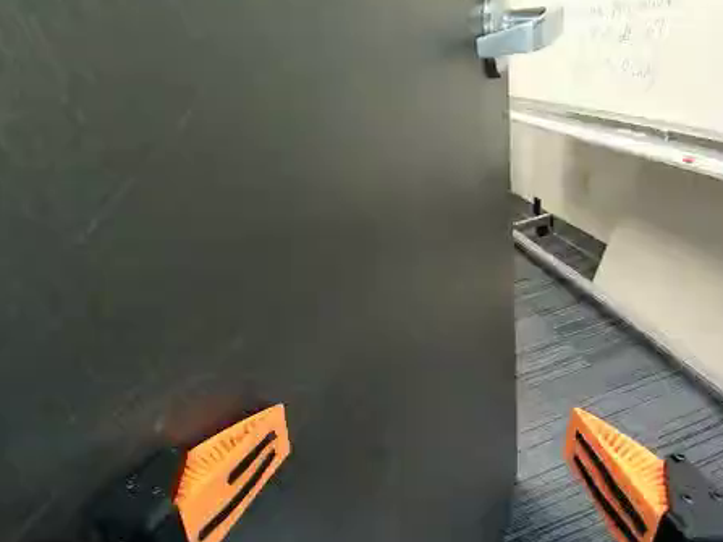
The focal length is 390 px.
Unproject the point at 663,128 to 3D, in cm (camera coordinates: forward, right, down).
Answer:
(92.3, 74.0, -35.1)

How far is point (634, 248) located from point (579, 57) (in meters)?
0.642

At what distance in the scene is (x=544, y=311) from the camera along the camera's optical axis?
153.3 centimetres

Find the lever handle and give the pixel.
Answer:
(523,33)

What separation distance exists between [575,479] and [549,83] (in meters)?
1.287

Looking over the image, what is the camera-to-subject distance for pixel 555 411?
1.105 meters

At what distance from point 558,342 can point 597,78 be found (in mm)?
847

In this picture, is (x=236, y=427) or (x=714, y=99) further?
(x=714, y=99)

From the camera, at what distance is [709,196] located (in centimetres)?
97.6

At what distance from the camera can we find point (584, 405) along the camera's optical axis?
3.589 feet

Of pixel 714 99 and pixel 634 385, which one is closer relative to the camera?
pixel 714 99

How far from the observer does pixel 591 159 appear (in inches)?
64.91

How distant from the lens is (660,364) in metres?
1.136

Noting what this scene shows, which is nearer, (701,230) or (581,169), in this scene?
(701,230)

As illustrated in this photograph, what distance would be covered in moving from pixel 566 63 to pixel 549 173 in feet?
2.742

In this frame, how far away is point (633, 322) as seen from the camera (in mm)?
1221

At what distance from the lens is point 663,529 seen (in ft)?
0.298

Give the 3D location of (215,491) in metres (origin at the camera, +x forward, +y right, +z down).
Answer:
(0.135, -0.052, 0.079)
